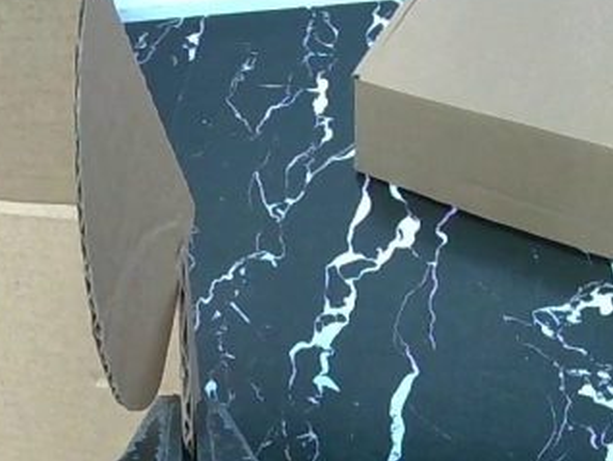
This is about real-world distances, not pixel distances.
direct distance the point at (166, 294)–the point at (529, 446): 23.8 centimeters
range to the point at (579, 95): 36.2 centimeters
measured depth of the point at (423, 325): 37.5 centimeters
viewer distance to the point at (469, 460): 33.3 centimeters
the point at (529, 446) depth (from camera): 33.3 centimeters
